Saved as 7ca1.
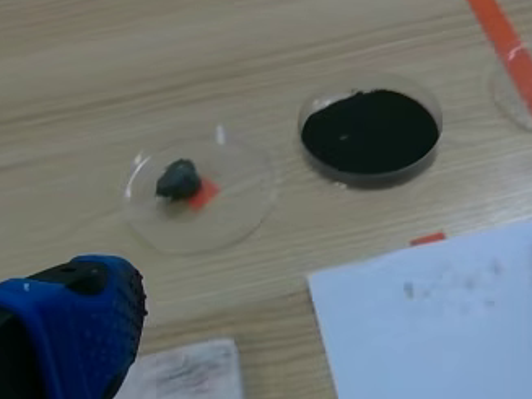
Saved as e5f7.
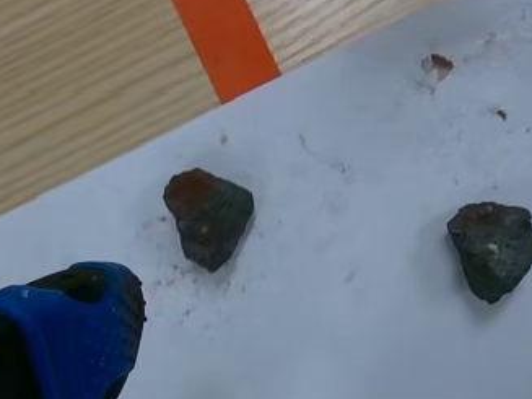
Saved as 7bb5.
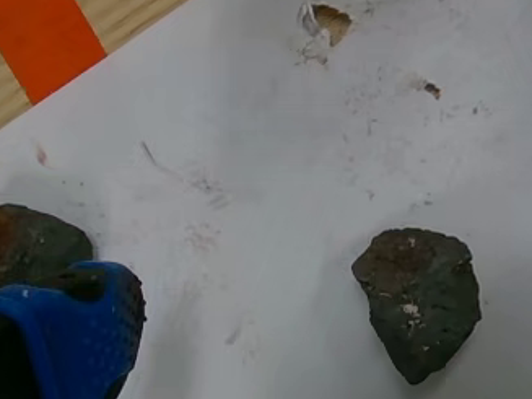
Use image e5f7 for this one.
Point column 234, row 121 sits twenty centimetres from the camera.
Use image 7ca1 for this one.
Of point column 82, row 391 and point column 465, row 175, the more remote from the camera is point column 465, row 175.
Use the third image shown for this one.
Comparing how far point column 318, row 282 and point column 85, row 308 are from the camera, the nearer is point column 85, row 308.
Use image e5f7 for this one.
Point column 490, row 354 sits eighteen centimetres from the camera.
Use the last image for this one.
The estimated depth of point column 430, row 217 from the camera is thirteen centimetres.
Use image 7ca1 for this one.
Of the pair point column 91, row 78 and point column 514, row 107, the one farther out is point column 91, row 78.
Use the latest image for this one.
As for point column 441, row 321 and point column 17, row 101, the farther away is point column 17, row 101.
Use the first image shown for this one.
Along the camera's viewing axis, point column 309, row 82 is forty-four centimetres out.
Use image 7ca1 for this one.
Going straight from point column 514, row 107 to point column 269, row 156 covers sixteen centimetres.
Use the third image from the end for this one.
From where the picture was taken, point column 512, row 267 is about thirty-three centimetres away.
